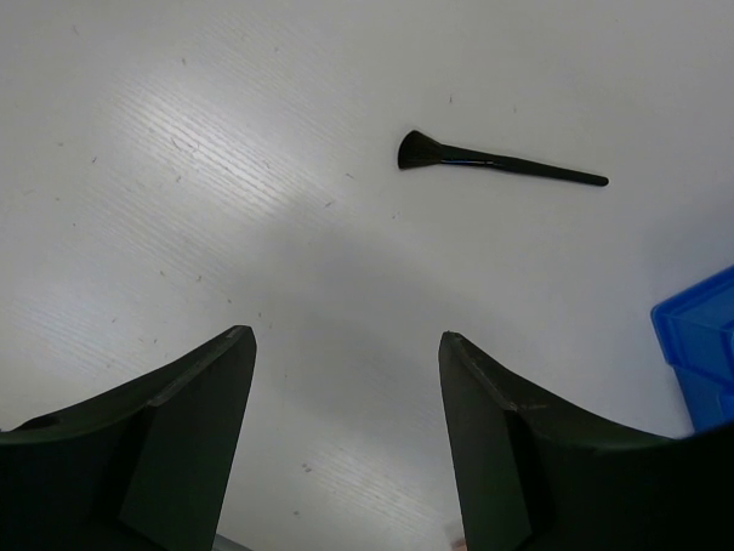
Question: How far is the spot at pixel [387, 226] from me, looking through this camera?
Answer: About 366 mm.

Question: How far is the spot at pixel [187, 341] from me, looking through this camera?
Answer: About 353 mm.

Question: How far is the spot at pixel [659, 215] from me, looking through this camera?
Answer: About 400 mm.

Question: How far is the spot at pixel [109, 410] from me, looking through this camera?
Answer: About 81 mm.

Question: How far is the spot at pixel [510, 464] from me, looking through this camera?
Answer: About 75 mm.

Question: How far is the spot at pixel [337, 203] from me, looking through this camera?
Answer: About 358 mm.

